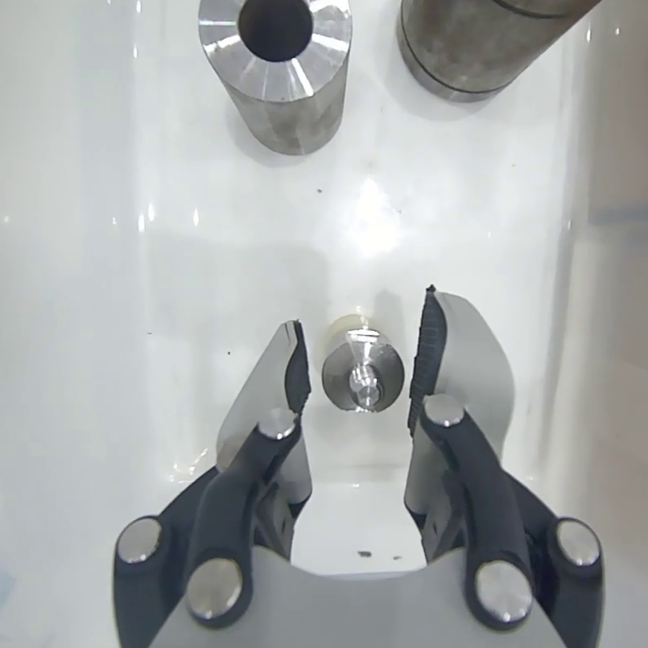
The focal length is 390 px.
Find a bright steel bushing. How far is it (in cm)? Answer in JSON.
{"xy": [276, 65], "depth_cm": 9.4}
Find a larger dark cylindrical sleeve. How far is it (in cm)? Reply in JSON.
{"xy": [510, 2], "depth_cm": 8.6}
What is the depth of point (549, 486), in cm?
17.8
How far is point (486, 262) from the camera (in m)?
0.16
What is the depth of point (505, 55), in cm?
11.0
